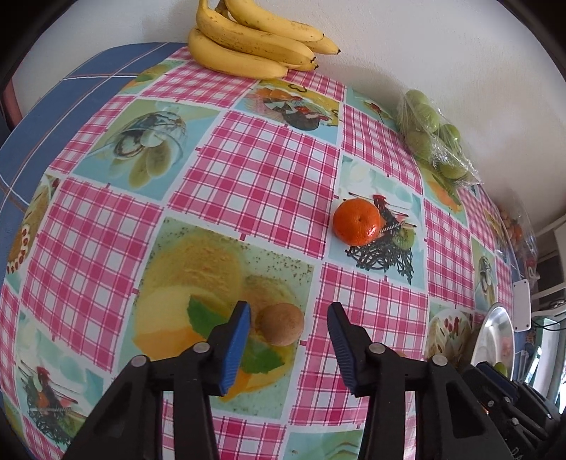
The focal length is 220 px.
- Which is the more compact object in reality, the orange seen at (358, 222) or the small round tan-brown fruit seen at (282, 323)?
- The small round tan-brown fruit.
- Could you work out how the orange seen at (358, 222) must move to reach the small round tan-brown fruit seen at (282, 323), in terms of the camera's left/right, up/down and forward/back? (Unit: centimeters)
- 5.5 cm to the left, 6.1 cm down and 3.3 cm back.
